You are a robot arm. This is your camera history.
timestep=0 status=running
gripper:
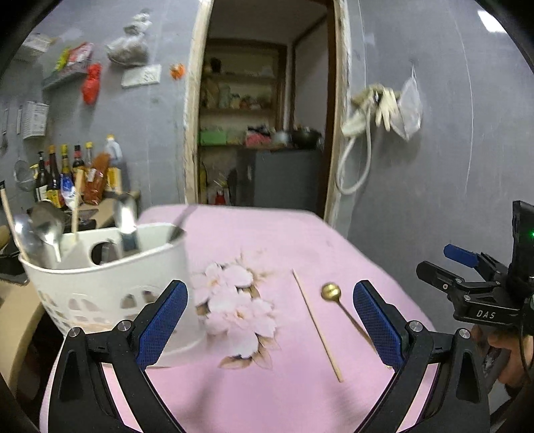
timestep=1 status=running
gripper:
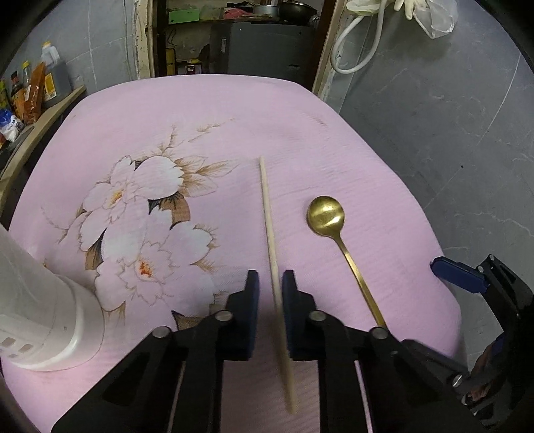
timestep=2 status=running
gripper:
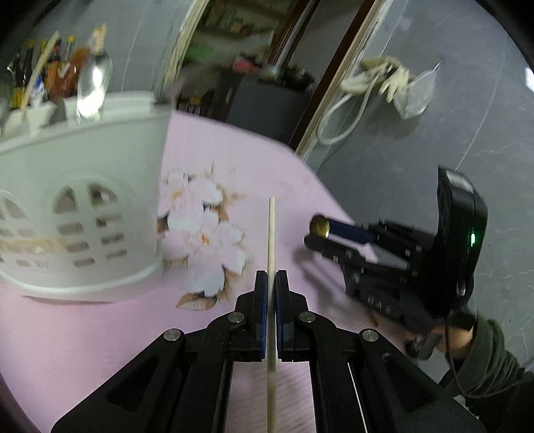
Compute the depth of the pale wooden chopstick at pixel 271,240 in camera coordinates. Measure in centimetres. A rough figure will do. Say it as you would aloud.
Fourteen centimetres.

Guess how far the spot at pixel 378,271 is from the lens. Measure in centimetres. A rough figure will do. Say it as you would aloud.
Fifteen centimetres.

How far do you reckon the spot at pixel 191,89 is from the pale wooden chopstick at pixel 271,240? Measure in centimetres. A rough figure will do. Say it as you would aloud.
Two hundred five centimetres.

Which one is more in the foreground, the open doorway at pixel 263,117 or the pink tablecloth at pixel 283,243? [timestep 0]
The pink tablecloth.

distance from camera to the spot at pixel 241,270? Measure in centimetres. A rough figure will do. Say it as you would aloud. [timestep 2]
Twenty centimetres.

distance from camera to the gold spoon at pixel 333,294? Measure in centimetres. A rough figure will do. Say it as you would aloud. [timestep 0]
Twenty-five centimetres.

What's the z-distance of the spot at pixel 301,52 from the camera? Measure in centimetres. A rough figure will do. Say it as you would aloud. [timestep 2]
One hundred twenty-six centimetres.

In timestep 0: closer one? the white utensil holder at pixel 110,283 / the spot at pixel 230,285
The white utensil holder at pixel 110,283.

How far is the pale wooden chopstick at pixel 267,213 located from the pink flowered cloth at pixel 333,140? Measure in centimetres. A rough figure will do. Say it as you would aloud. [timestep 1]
Thirteen centimetres.

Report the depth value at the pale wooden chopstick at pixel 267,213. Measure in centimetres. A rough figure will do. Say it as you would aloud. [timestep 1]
Fifteen centimetres.

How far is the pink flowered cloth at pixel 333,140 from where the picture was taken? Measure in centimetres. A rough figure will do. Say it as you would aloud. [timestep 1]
Twenty-one centimetres.

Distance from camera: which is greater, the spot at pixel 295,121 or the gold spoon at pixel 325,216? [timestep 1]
The spot at pixel 295,121.

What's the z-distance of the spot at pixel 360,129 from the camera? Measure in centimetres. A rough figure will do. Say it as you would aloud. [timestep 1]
Seventy-six centimetres.

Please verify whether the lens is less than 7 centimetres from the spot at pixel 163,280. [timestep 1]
No.

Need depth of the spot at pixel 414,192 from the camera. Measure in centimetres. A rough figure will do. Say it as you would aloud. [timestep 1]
Fifty-nine centimetres.

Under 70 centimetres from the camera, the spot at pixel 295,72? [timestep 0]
No.

